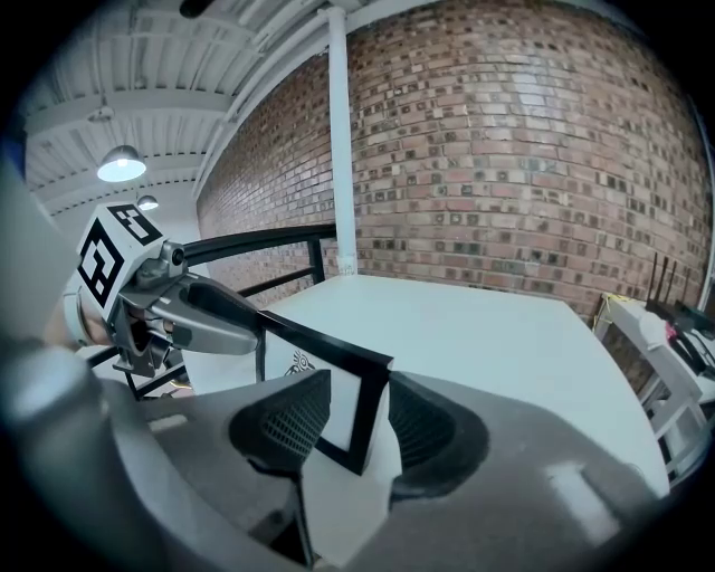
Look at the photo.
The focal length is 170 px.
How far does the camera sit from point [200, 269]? 139.9 inches.
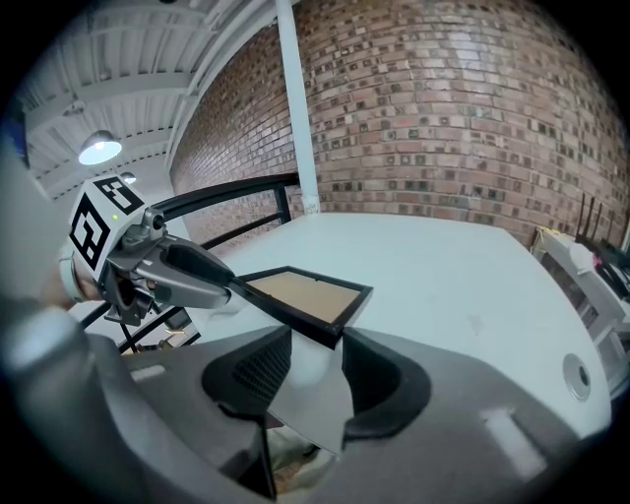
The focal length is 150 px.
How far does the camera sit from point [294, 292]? 6.2 inches.
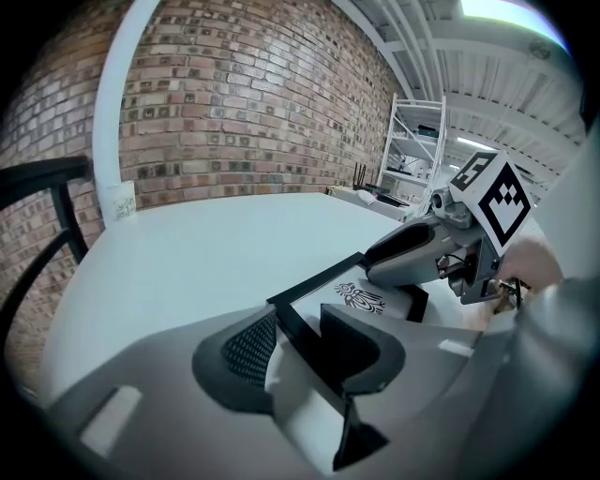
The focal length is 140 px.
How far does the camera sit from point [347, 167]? 45.5 inches.
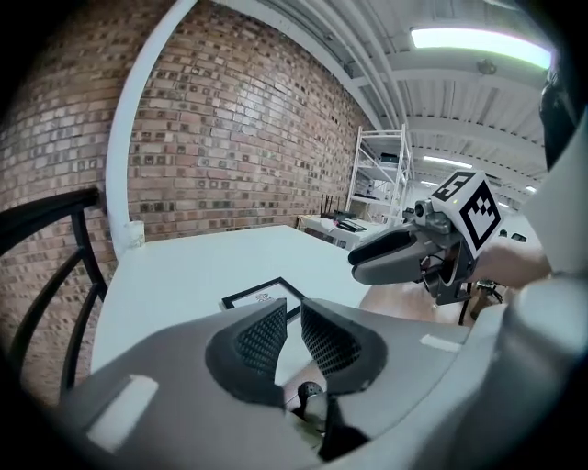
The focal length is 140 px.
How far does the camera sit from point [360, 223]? 54.3 inches.
